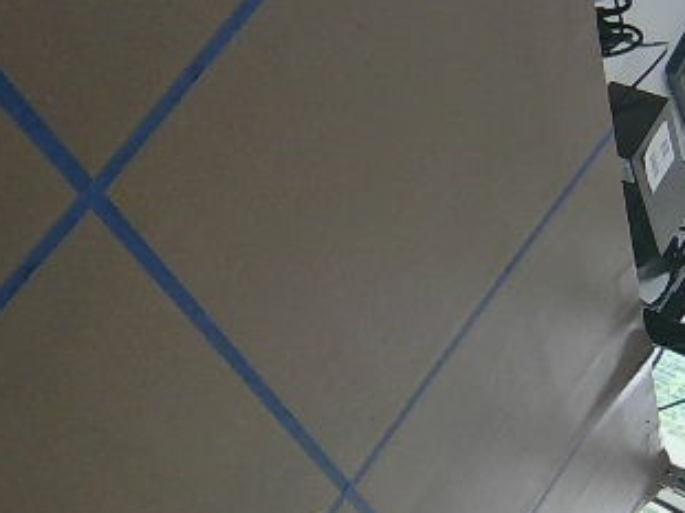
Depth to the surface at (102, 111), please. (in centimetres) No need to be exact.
Roughly 48 centimetres.
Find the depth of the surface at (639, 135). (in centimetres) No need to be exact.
Roughly 108 centimetres.
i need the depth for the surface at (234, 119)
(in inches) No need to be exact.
Roughly 22 inches.
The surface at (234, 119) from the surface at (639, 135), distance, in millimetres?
Roughly 648 millimetres.
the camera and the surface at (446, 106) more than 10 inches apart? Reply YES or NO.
YES.
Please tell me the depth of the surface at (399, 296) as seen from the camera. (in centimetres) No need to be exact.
Roughly 74 centimetres.
